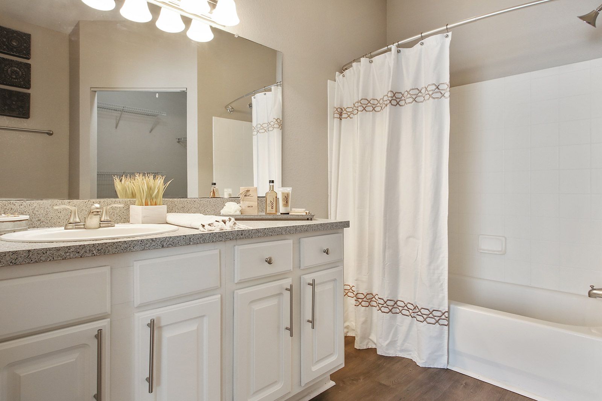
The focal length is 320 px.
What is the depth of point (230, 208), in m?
1.605
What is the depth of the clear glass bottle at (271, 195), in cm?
177.0
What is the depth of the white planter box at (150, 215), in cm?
131.2
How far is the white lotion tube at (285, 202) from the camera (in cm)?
175.9
